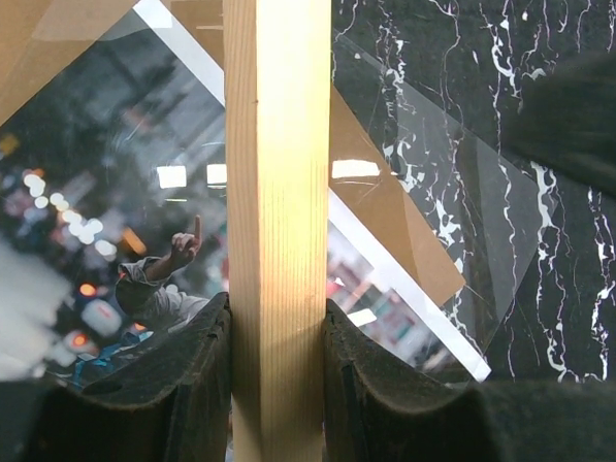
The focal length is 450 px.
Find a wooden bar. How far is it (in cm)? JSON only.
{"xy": [278, 31], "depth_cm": 10.1}
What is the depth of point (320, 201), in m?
0.113
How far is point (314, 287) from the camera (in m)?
0.117
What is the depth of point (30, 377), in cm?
29.0
